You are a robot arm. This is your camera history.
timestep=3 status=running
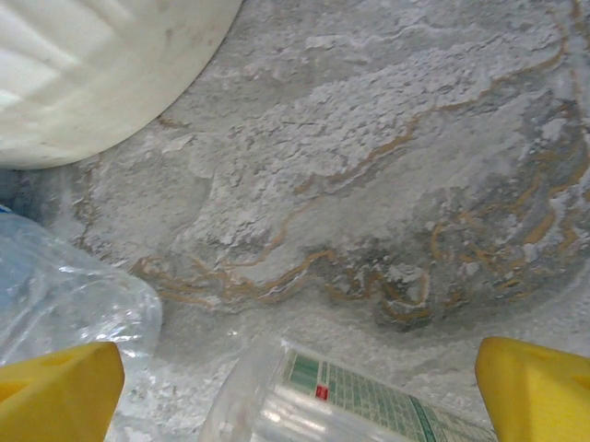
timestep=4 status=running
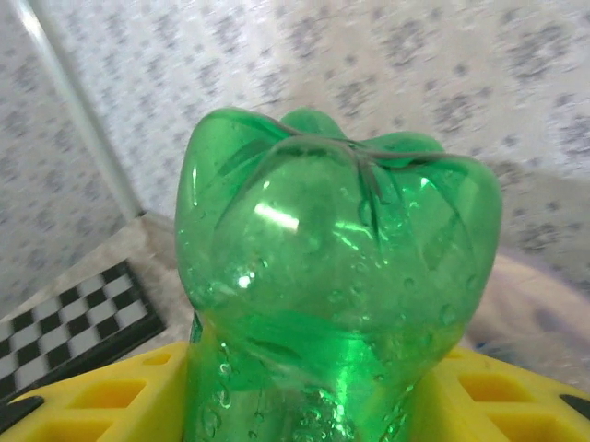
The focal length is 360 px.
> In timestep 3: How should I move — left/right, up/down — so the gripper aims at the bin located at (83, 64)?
You'd go 0.064 m to the left and 0.069 m up.
